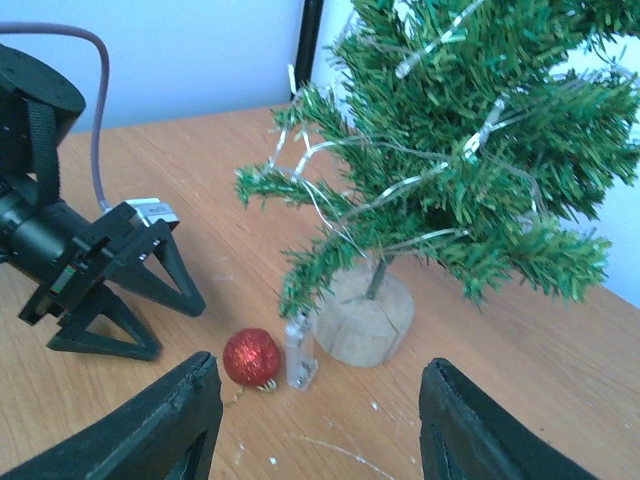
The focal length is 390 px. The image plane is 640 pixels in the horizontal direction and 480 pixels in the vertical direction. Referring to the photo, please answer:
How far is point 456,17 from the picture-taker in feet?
0.601

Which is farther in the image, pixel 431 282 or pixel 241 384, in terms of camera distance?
pixel 431 282

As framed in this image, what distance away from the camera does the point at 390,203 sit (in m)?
0.307

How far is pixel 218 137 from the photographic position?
26.21 inches

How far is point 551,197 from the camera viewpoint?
262 mm

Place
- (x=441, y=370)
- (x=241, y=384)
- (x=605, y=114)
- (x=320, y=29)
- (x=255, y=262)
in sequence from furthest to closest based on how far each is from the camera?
(x=320, y=29), (x=255, y=262), (x=241, y=384), (x=605, y=114), (x=441, y=370)

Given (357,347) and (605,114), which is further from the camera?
(357,347)

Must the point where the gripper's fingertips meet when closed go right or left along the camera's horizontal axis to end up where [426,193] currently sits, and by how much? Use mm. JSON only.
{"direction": "right", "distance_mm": 59}

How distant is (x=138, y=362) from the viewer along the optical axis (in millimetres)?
337

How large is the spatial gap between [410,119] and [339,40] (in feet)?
0.295

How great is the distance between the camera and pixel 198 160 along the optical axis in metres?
0.599

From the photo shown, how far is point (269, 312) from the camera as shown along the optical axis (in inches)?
15.98

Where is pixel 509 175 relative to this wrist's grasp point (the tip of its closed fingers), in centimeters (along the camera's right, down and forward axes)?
(10.9, -6.9, 13.2)

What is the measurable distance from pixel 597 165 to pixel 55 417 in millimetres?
412

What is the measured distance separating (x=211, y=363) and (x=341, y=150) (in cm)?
22.9

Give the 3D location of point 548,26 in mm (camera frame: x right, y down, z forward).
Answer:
(102, -94, 172)

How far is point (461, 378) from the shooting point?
0.080 metres

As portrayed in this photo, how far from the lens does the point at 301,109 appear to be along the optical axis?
0.301m

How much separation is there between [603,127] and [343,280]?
0.247 metres

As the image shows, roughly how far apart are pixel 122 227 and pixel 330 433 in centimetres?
23.2

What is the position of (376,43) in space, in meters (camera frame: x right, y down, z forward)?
(0.034, -0.118, 0.235)

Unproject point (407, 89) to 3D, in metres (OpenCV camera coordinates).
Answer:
(0.052, -0.088, 0.231)

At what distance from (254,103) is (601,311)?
74.4 centimetres

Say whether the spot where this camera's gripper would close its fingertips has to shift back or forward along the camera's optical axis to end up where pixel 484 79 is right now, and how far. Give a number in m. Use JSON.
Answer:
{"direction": "forward", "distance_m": 0.108}

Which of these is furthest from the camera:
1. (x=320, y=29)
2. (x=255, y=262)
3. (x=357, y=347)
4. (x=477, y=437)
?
(x=320, y=29)

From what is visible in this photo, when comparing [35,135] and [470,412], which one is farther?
[35,135]

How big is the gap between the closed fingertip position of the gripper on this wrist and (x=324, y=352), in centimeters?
29.8
